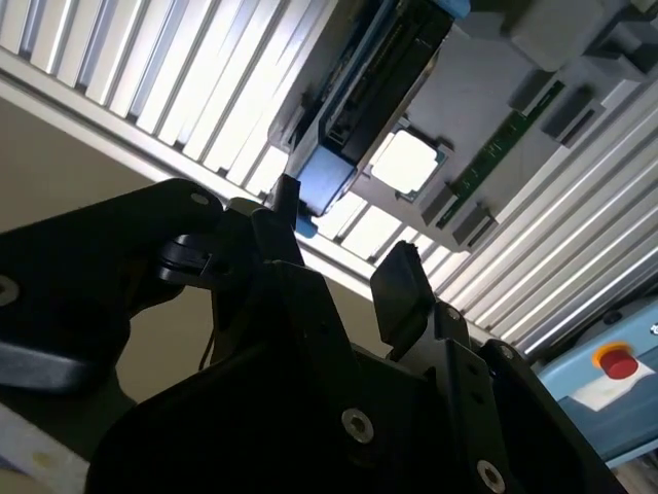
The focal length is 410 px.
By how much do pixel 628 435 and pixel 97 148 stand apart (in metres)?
0.641

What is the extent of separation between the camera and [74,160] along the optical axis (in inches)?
13.33

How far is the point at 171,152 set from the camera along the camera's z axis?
1.094ft

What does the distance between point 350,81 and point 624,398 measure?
0.481 m

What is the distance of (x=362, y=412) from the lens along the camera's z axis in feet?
0.224

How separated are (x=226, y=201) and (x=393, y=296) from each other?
251 millimetres

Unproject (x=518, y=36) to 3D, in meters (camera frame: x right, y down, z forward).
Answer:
(0.077, -0.084, 0.163)

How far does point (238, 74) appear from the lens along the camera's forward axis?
30.2 cm

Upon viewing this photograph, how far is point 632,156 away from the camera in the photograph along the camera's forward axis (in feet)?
1.092

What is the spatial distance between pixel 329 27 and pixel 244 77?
7.3 cm

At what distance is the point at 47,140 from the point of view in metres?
0.330

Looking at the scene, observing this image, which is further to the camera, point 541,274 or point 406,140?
point 541,274

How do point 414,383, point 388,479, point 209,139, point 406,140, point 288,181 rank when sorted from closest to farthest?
point 388,479
point 414,383
point 288,181
point 406,140
point 209,139

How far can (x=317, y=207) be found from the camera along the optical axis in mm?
185

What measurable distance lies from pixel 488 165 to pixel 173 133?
24.9 cm

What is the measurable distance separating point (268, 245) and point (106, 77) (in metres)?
0.281

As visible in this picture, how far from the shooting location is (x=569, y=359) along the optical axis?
405 mm

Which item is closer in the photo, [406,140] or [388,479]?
[388,479]

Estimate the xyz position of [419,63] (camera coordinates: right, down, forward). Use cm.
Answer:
(3.6, -7.0, 15.6)

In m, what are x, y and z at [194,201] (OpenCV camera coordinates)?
(-0.034, -0.011, 0.104)

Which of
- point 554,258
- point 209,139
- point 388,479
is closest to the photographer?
point 388,479

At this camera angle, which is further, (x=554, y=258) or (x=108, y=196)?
(x=554, y=258)

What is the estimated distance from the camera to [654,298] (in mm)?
381
